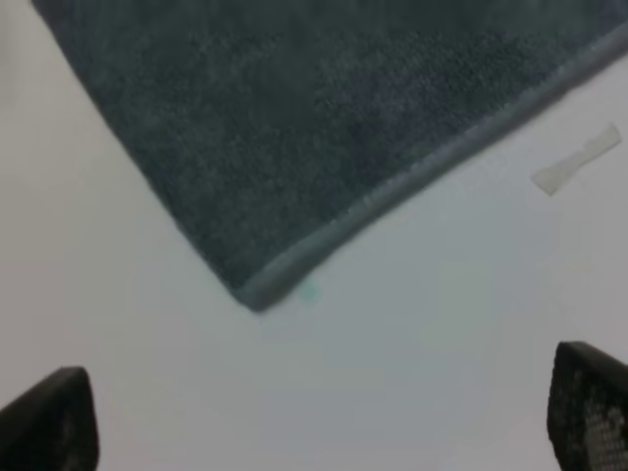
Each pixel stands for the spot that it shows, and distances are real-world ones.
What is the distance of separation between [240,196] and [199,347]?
6.3 centimetres

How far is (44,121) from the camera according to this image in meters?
0.25

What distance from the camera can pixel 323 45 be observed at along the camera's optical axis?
0.802 ft

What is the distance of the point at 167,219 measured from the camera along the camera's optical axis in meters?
0.25

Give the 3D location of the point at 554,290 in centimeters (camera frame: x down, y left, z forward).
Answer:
(2.3, -9.7, 24.6)

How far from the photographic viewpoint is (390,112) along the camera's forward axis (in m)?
0.24

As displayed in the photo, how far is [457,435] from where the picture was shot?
241 millimetres

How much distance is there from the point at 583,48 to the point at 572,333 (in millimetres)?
116

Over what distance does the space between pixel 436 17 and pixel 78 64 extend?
0.485 feet

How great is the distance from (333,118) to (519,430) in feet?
0.48

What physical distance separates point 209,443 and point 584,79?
214 mm

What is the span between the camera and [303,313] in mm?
244

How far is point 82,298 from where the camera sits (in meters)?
0.24

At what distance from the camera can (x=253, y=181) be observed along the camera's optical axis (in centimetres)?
24.1

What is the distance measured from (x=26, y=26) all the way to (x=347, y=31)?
0.13 m

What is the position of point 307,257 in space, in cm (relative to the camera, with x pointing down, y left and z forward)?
(0.9, 0.4, 24.3)

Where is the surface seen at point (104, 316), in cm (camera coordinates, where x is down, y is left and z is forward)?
(3.3, 8.6, 24.4)

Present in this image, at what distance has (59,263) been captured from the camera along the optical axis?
245 mm
